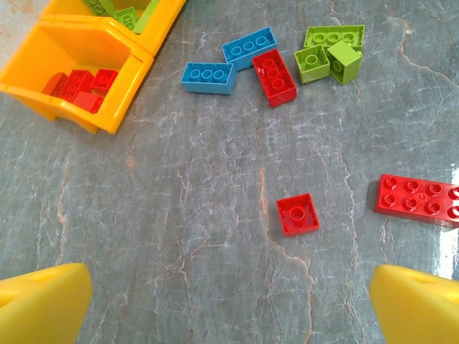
Operator: Is the gripper more to the left than the small red lego at <297, 213> is? Return a boolean.
Robot: true
Operator: The long red lego at <419, 201> within 100 millimeters of the fingers' ends? Return a boolean.
Robot: false
Operator: The small red lego at <297, 213>: still ahead of the fingertips after they advance 200 millimeters in the direction they face? Return a boolean.
Robot: false
